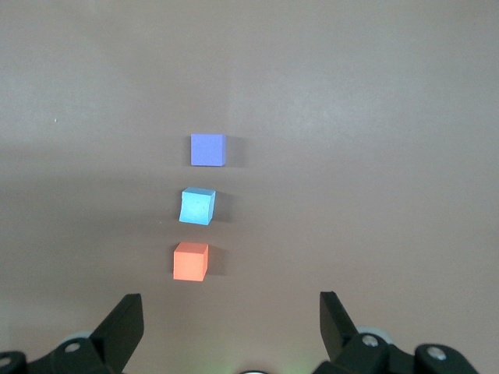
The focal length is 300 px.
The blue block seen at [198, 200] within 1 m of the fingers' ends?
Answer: Yes
